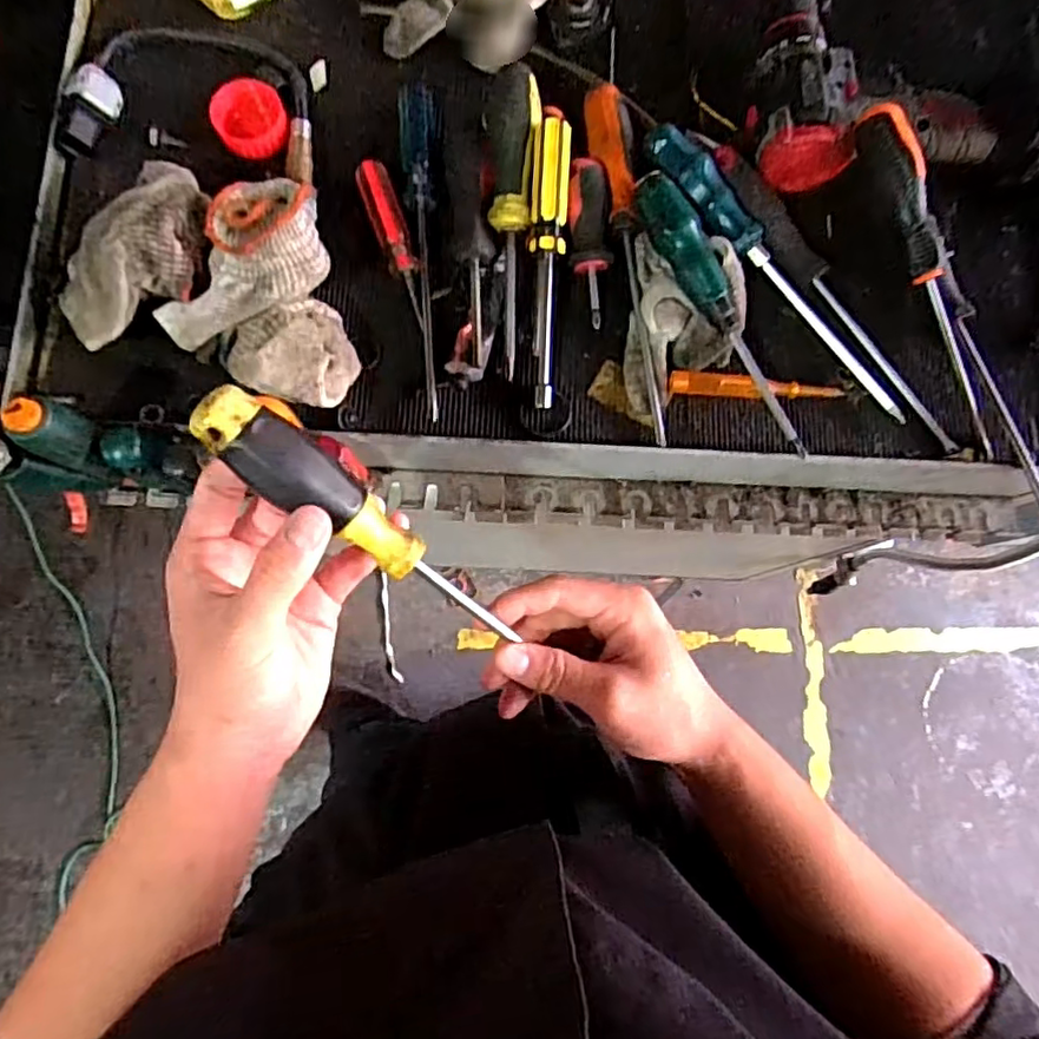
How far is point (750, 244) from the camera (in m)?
0.448
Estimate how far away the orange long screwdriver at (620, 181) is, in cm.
46.8
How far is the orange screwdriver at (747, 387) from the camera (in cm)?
46.0
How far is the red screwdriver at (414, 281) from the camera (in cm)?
46.8
